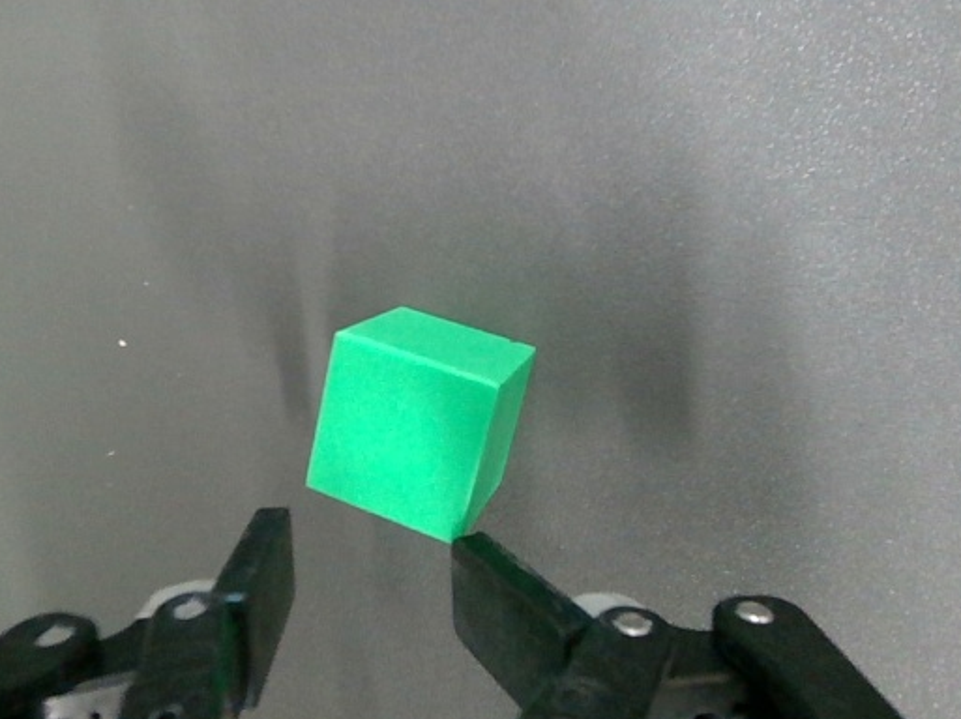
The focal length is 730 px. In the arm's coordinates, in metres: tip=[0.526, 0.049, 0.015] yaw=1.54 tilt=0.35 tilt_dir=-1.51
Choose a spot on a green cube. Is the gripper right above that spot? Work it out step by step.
Green cube: at (420, 422)
Spot straight below the gripper: (412, 542)
Error right in the picture: about 0.016 m
Error up in the picture: about 0.042 m
Picture right, in the arm's axes = (cos(yaw), sin(yaw)) = (cos(1.54), sin(1.54)) = (0.031, 1.000)
Picture up, in the arm's axes = (-sin(yaw), cos(yaw)) = (-1.000, 0.031)
Move = error right * picture right + error up * picture up = 0.016 * (0.031, 1.000) + 0.042 * (-1.000, 0.031) = (-0.042, 0.017) m
Target = tip + move = (0.526, 0.049) + (-0.042, 0.017) = (0.484, 0.066) m
Distance to move = sqrt((-0.042)^2 + 0.017^2) = 0.045 m
Lined up (within 0.02 m)? 0.045 >= 0.02, so no
